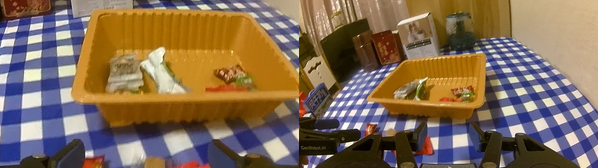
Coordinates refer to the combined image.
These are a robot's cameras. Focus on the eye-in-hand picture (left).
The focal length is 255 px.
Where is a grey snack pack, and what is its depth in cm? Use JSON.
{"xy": [124, 72], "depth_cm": 32.6}
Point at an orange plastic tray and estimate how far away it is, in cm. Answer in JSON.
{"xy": [188, 30], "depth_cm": 41.4}
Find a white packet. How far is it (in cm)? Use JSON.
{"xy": [162, 72], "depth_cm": 33.9}
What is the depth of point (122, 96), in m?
0.246
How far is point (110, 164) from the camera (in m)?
0.256
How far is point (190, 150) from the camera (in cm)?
27.4
